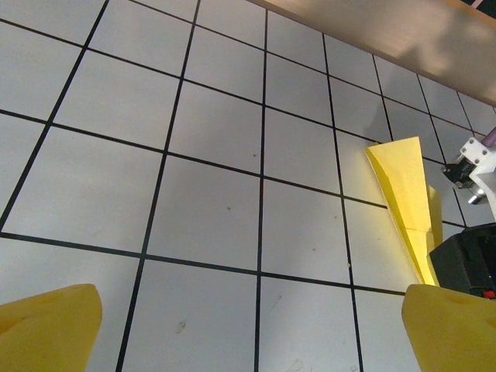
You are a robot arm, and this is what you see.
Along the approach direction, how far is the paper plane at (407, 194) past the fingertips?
24.3 cm.

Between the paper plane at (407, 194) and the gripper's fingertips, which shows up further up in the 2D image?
The paper plane at (407, 194).

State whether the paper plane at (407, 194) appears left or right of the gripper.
Right.

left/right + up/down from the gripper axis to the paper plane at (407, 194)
18.2 cm to the right and 9.0 cm down.

